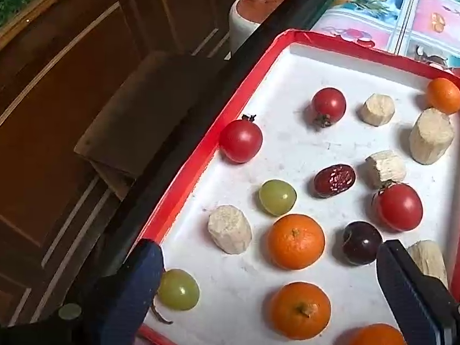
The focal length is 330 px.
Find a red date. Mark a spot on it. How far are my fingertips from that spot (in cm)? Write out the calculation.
Where the fingertips would meet: pixel (269, 240), depth: about 13.1 cm
Red date: pixel (334, 179), depth: about 23.0 cm
Forward = object depth - fingertip depth = 23.0 - 13.1 = 9.9 cm
Right of the fingertips: about 4.5 cm
Down from the fingertips: about -1.7 cm
Straight-line distance = sqrt(forward^2 + right^2 + down^2) = sqrt(9.9^2 + 4.5^2 + (-1.7)^2) = 11.0 cm
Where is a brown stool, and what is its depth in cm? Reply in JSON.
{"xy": [148, 107], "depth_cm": 70.0}
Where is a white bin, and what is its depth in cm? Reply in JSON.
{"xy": [257, 10], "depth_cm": 81.9}
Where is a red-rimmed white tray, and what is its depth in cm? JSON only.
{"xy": [187, 198], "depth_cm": 23.3}
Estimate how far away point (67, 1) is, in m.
0.658
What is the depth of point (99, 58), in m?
0.838
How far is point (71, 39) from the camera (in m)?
0.718
